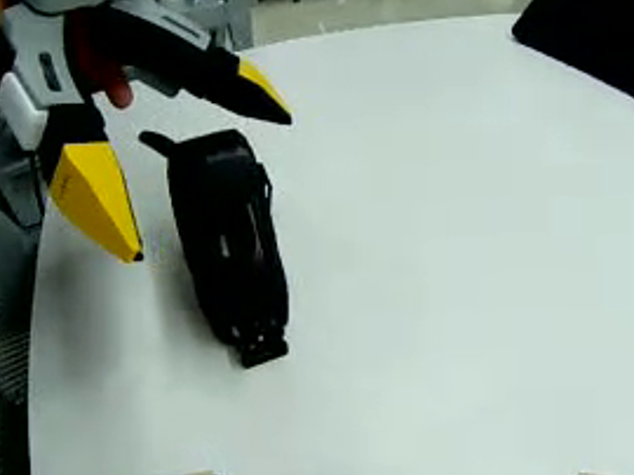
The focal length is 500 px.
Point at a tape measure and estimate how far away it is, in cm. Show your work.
Location: (226, 236)
Opposite edges: (196, 136), (275, 358)
Size in pixels = sqrt((275 - 196)^2 + (358 - 136)^2) = 236 px
Actual size ≈ 11.3 cm
Distance = focal length * actual size / size in pixels = 500 * 11.3 / 236 = 23.9 cm
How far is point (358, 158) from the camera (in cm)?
36.9
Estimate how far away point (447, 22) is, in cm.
64.4
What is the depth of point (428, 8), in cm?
322.2
